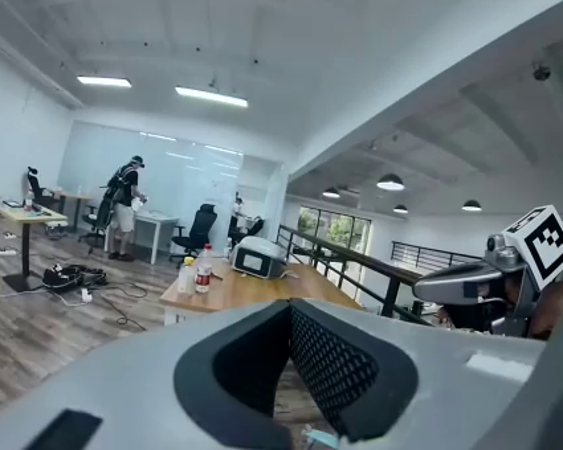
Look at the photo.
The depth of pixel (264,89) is 364.5 centimeters.
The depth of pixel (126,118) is 358.2 centimeters.
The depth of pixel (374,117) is 146.1 centimeters.
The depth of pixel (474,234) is 481.0 centimeters.
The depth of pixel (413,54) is 96.0 centimeters.
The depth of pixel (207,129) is 396.2 centimeters.
